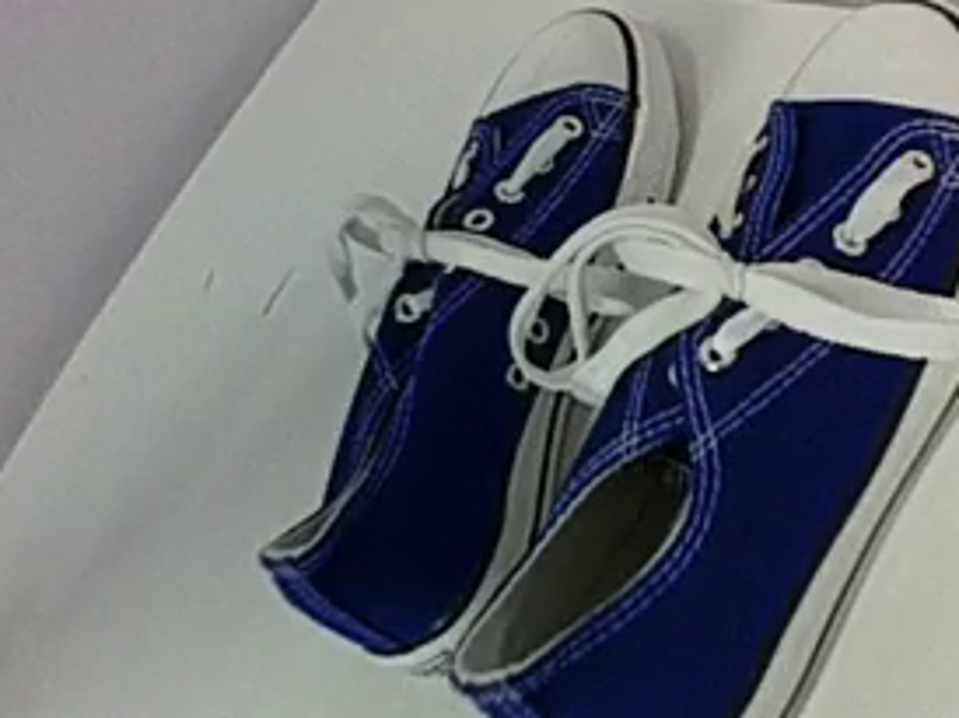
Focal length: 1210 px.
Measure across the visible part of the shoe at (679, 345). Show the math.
True size ~ 12.5 cm
Edge pixels: (548, 274), (914, 472)
Apparent size = sqrt((914 - 548)**2 + (472 - 274)**2) = 416 px
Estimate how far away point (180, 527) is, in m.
0.512
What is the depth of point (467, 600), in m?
0.359
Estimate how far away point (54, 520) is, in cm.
58.6
